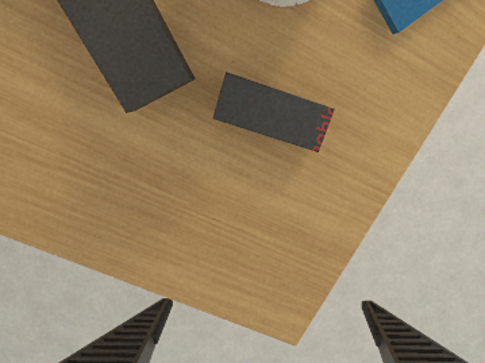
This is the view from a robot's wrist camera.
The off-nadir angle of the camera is 16°.
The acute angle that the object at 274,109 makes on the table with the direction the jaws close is 18°.
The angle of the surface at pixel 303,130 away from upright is 90°.
